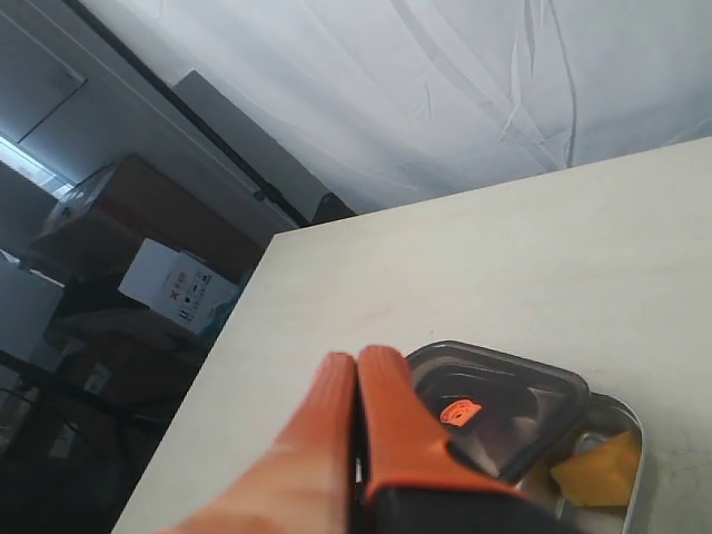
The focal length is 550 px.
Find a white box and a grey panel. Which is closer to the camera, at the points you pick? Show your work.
White box: at (178, 287), depth ≈ 171.0 cm
Grey panel: at (239, 128), depth ≈ 105.4 cm
Depths: 105.4 < 171.0
Closer: grey panel
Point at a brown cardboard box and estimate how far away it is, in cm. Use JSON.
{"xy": [145, 206], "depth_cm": 187.9}
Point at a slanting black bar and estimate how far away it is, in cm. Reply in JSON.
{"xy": [198, 120], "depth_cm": 104.5}
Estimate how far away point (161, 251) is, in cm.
167.7
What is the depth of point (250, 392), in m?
0.854
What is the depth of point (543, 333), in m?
0.579
